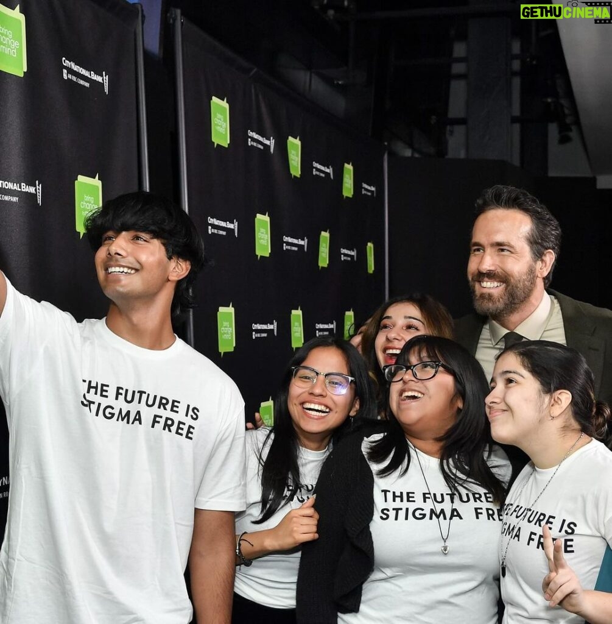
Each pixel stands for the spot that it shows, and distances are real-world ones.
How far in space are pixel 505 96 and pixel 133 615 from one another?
6.10 m

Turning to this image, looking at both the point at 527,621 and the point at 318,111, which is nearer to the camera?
the point at 527,621

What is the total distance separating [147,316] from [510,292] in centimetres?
135

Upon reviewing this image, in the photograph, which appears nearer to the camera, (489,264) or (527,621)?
(527,621)

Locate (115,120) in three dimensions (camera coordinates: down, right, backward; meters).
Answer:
(-0.64, -0.64, -2.65)

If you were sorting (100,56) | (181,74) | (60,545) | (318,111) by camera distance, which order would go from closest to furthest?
(60,545) < (100,56) < (181,74) < (318,111)

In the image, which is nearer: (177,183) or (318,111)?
(177,183)

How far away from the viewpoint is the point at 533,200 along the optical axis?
2926 mm

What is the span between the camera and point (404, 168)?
19.7 feet

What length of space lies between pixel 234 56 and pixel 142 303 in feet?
6.27

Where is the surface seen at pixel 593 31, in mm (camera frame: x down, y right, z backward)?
(-1814, 1864, -5102)

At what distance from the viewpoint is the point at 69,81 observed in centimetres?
241

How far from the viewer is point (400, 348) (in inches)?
111

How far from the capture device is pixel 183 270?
2129 millimetres

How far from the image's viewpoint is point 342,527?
2125 mm

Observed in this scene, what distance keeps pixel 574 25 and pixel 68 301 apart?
400cm

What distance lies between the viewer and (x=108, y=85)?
103 inches

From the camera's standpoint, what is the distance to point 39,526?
179cm

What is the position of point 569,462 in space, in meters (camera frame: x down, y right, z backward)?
(0.38, 0.66, -1.98)

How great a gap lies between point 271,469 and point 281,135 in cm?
214

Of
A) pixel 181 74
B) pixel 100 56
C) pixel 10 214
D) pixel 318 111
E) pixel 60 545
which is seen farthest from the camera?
pixel 318 111

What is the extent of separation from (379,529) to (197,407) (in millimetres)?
579

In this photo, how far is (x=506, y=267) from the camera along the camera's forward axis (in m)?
2.77
